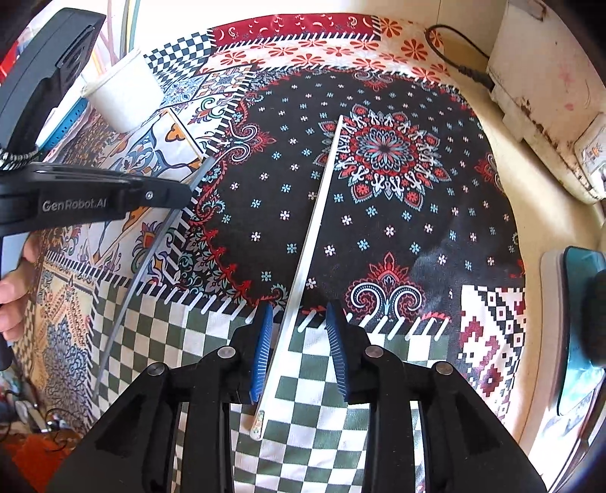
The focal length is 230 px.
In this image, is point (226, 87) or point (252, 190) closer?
point (252, 190)

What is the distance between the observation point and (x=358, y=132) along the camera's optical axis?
16.5 cm

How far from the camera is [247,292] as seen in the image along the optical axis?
13.4 cm

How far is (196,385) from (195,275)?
9.2 cm

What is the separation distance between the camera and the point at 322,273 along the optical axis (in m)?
0.13

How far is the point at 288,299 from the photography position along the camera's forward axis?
0.420 ft

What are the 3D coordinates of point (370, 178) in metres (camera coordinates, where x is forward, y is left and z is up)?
(0.147, -0.050, 0.049)

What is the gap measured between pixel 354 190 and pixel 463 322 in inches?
4.34

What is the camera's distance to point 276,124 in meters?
0.18

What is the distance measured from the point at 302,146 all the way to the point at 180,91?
0.700ft

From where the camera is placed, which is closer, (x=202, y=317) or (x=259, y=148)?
(x=202, y=317)

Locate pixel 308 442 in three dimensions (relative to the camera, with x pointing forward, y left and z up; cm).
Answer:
(10.1, -0.7, -11.0)

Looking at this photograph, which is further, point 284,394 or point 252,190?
point 252,190

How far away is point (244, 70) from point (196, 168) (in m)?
0.16

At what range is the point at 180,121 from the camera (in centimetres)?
19.9

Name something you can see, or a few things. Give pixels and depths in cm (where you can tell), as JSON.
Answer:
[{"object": "patterned cloth", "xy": [378, 235], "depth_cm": 13.5}, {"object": "white cup", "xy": [121, 91]}, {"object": "white straw", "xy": [310, 235], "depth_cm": 13.9}]

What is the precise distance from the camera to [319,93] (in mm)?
185

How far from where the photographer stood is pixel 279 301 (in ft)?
0.43
